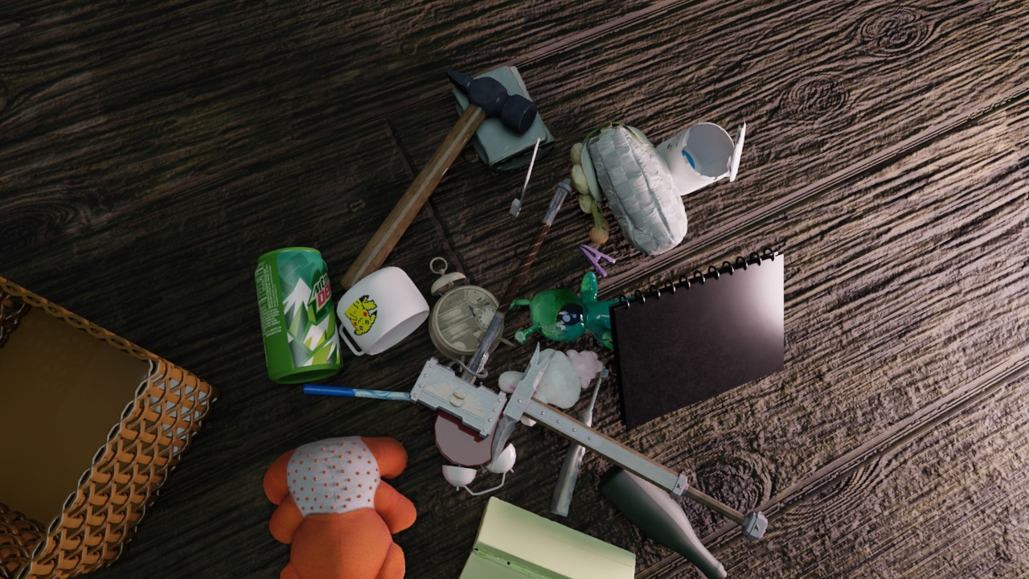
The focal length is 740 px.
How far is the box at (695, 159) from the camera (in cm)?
92.9
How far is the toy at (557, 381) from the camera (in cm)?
89.2
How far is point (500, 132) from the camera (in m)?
0.943
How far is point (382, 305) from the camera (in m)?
0.831
